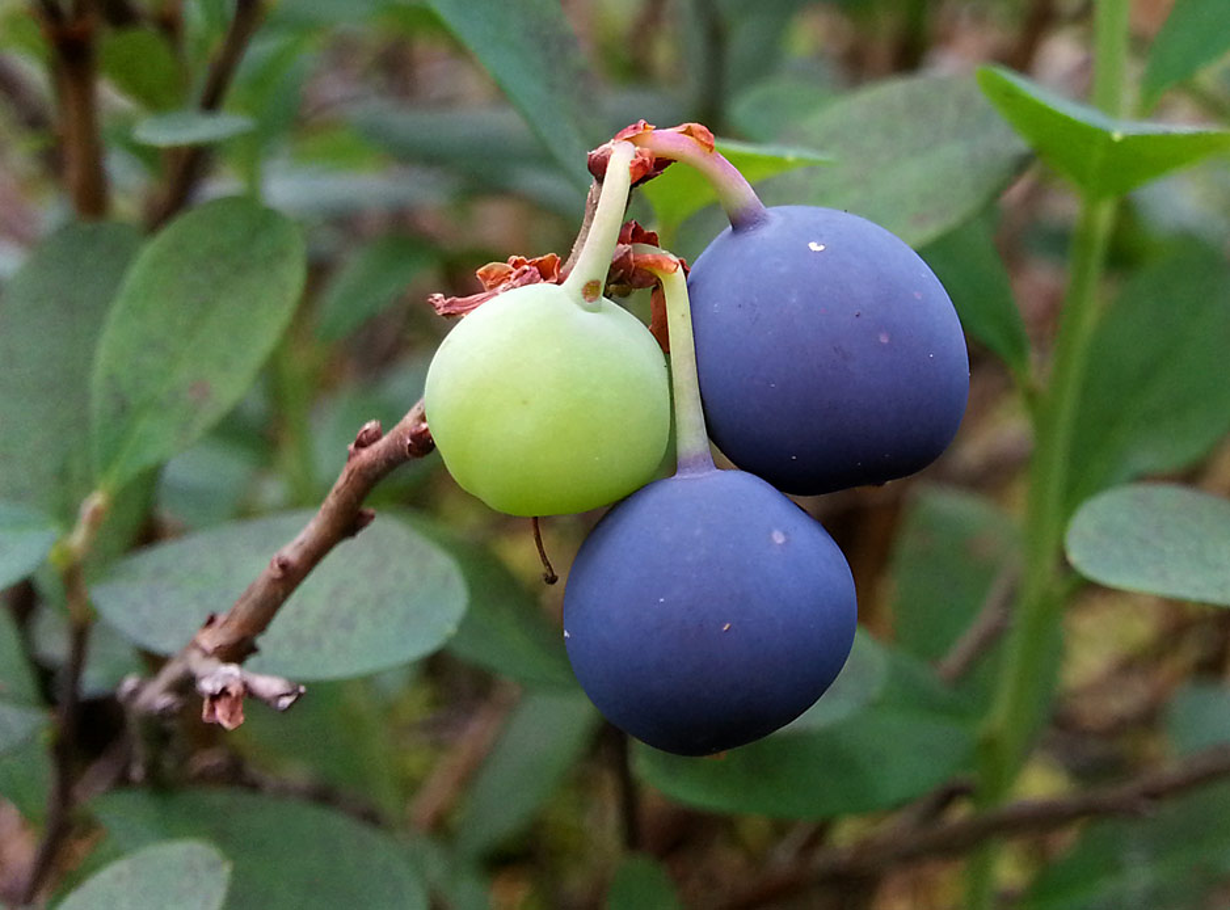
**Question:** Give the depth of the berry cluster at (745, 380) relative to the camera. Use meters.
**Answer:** 0.06 meters.

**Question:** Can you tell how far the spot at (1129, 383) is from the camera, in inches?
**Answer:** I'd say 4 inches.

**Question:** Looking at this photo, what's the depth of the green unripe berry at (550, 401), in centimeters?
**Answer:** 6 centimeters, roughly.

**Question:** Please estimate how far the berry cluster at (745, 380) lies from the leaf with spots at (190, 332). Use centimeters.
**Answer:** roughly 3 centimeters

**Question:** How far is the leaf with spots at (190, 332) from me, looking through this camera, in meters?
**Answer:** Close to 0.08 meters.

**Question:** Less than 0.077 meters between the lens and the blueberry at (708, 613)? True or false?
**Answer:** true

